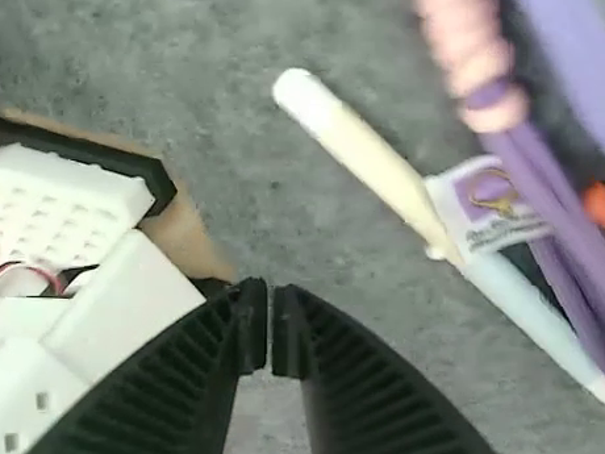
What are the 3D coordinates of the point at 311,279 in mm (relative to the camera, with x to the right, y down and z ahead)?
(3, 18, 200)

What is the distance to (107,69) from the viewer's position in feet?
0.567

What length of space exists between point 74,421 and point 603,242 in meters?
0.129

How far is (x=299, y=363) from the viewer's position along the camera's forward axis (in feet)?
0.376

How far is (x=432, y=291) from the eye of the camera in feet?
0.615

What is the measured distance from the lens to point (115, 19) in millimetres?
163

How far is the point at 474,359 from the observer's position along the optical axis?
0.200 metres

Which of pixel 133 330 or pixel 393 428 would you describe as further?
pixel 133 330

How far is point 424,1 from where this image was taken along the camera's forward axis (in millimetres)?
130

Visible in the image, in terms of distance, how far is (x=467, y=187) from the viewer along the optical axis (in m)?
0.158

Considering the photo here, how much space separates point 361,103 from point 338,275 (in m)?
0.063

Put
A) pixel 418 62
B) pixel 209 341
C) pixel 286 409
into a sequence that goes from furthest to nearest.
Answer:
1. pixel 286 409
2. pixel 418 62
3. pixel 209 341

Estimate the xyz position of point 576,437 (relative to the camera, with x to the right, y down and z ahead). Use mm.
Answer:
(95, 73, 208)

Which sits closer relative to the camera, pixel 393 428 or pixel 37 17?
pixel 393 428

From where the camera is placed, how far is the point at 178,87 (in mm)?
170

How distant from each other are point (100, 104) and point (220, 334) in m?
0.100

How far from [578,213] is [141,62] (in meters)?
0.125

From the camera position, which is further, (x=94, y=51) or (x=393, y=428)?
(x=94, y=51)

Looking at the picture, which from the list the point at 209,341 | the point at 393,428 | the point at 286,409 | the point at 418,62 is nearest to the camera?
the point at 393,428

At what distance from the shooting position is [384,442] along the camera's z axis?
8.8 cm

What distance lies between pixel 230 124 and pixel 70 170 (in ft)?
0.190

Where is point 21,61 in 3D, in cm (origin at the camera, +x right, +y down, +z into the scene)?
(-8.5, -5.0, 18.0)

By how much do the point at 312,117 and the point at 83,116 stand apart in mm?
79
